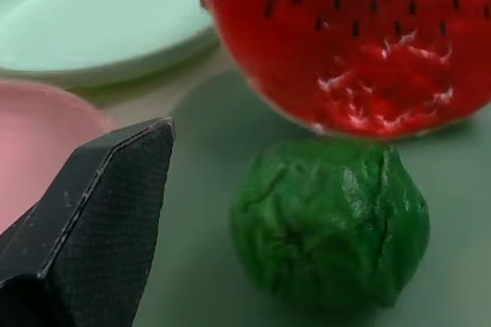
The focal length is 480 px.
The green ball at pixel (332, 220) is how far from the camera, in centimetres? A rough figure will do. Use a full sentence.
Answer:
Along the camera's viewing axis, the green ball at pixel (332, 220) is 13 centimetres out.
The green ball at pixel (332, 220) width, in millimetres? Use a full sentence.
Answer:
Edge to edge, the green ball at pixel (332, 220) spans 59 millimetres.
